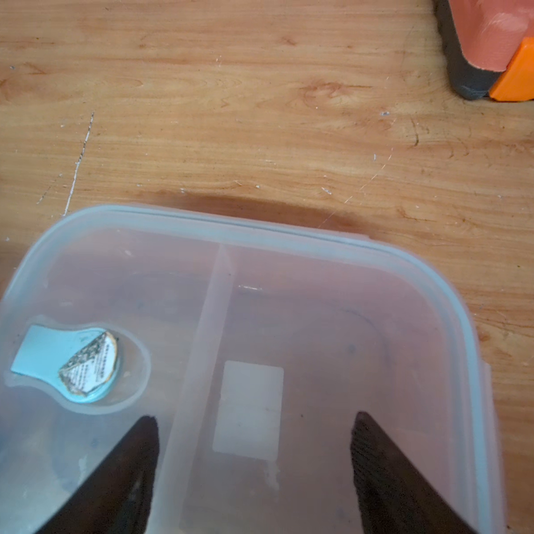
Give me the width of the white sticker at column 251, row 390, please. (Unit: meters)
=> 0.035 meters
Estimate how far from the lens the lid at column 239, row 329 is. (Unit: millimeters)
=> 187 millimeters
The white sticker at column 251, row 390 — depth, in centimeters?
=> 17.3 centimeters
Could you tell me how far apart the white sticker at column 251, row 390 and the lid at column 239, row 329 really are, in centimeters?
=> 3.4 centimeters
